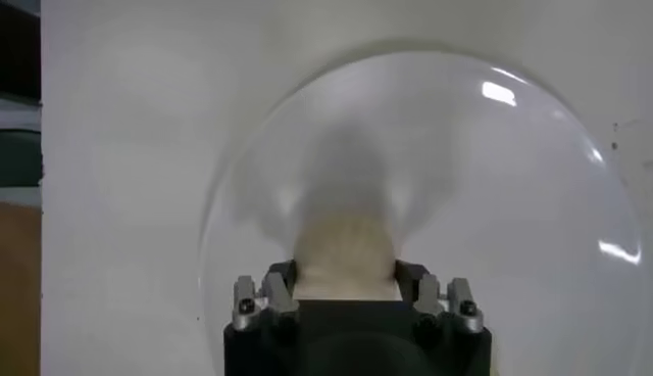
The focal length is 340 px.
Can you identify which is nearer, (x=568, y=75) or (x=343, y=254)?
(x=343, y=254)

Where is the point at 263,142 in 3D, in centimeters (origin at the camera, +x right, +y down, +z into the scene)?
(-4.8, -3.3, 23.9)

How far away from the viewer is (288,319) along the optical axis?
0.479 feet

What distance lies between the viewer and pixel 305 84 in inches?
10.14

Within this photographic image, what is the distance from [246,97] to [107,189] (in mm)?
124

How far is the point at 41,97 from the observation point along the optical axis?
248mm

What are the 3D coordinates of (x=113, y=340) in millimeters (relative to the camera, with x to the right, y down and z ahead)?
(-160, 112, 245)

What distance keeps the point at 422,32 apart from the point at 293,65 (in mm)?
106

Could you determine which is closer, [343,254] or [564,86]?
[343,254]

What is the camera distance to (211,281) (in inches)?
9.74

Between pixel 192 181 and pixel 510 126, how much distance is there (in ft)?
0.79

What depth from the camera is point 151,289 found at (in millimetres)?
247

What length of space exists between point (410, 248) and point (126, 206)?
216 millimetres

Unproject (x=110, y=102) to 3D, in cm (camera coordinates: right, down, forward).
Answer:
(-16.6, -6.5, 25.0)

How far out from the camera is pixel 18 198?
0.76 meters

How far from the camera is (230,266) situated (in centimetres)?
24.6

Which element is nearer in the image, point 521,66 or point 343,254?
point 343,254

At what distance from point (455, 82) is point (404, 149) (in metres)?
0.06

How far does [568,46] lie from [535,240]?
0.16 m

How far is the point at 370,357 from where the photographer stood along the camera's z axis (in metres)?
0.13

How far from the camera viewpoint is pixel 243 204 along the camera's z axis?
0.800 feet
